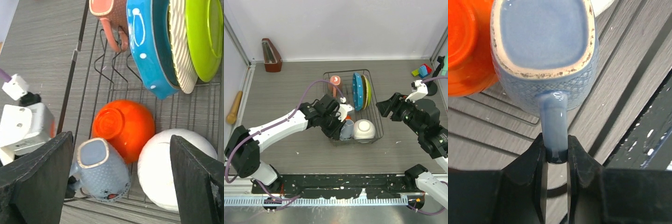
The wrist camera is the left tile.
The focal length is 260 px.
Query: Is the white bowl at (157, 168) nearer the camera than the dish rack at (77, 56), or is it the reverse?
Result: The white bowl is closest.
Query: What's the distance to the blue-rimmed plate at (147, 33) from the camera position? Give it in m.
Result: The camera is 0.288 metres from the blue-rimmed plate at (147, 33).
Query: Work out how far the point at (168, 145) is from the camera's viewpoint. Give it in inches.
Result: Somewhere near 12.9 inches.
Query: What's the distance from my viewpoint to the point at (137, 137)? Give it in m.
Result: Depth: 0.388 metres.
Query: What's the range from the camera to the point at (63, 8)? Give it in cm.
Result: I'd say 70.2 centimetres.
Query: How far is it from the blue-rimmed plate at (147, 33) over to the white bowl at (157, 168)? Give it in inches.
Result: About 6.6 inches.
